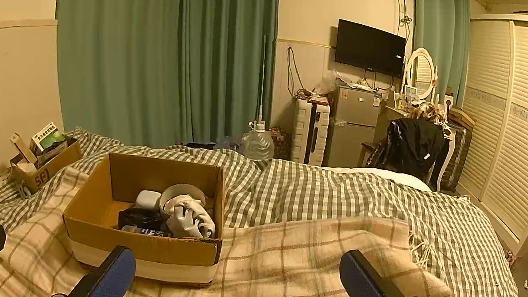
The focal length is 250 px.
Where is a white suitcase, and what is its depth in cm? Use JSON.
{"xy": [313, 116], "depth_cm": 185.9}
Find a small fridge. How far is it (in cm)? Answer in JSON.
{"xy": [353, 123], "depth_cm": 186.6}
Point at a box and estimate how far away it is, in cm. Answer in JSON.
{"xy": [173, 260], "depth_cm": 29.4}
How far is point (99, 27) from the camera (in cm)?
95.6
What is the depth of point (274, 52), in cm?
207.3
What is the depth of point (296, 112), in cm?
196.8
